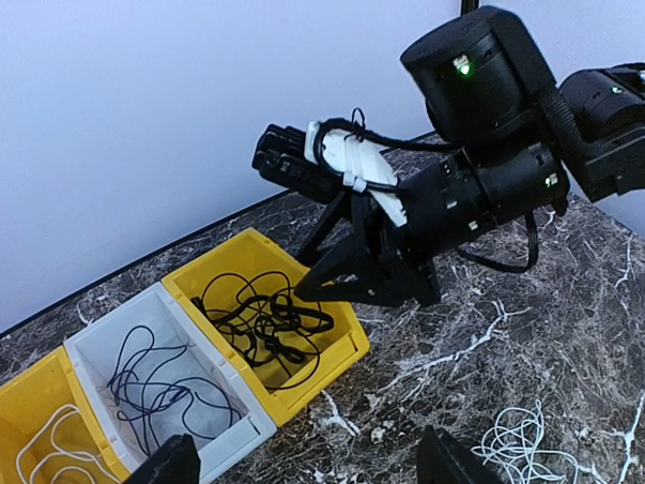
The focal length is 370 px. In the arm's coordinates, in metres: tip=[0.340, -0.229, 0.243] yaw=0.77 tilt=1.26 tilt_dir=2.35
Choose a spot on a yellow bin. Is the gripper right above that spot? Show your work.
Yellow bin: pixel (248, 254)
Going straight down, the gripper lands: below the picture
Error right in the picture ~ -0.067 m
Error up in the picture ~ 0.274 m
Picture right, in the arm's axes = (cos(yaw), sin(yaw)) = (cos(0.77), sin(0.77)) = (0.718, 0.696)
Picture up, in the arm's axes = (-sin(yaw), cos(yaw)) = (-0.696, 0.718)
Move = error right * picture right + error up * picture up = -0.067 * (0.718, 0.696) + 0.274 * (-0.696, 0.718) = (-0.239, 0.150) m
Target = tip + move = (0.340, -0.229) + (-0.239, 0.150) = (0.101, -0.079) m
Length of the move = sqrt((-0.239)**2 + 0.150**2) = 0.282 m
Lined up (within 0.02 m)? 0.282 >= 0.02, so no
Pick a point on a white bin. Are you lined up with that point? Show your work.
White bin: pixel (93, 347)
Going straight down, the gripper lands: below the picture
Error right in the picture ~ -0.217 m
Error up in the picture ~ 0.146 m
Picture right, in the arm's axes = (cos(yaw), sin(yaw)) = (cos(0.77), sin(0.77)) = (0.718, 0.696)
Picture up, in the arm's axes = (-sin(yaw), cos(yaw)) = (-0.696, 0.718)
Move = error right * picture right + error up * picture up = -0.217 * (0.718, 0.696) + 0.146 * (-0.696, 0.718) = (-0.257, -0.046) m
Target = tip + move = (0.340, -0.229) + (-0.257, -0.046) = (0.083, -0.275) m
Length of the move = sqrt((-0.257)**2 + (-0.046)**2) = 0.261 m
Lined up (within 0.02 m)? 0.261 >= 0.02, so no
